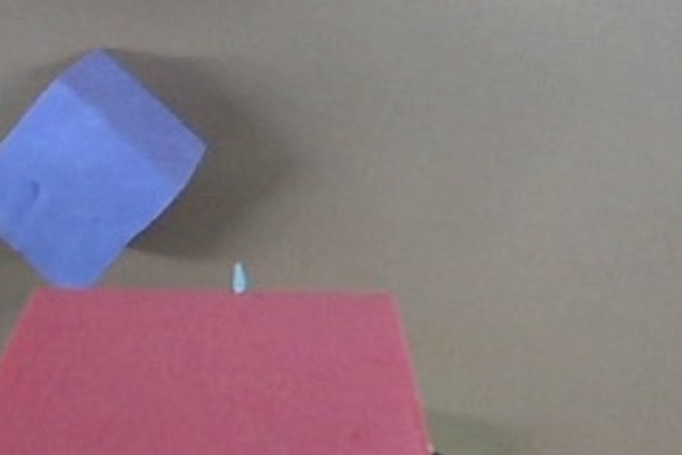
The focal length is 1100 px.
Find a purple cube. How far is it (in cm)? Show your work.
Position in the image: (89, 166)
Edges: (15, 247), (151, 98)
Size in the image = sqrt((151 - 15)^2 + (247 - 98)^2) = 202 px
Real size ≈ 7.4 cm
Depth = focal length * real size / size in the image = 1100 * 7.4 / 202 = 40.3 cm
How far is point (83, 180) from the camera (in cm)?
38.3
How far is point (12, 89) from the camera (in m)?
0.440
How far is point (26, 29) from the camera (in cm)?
43.3
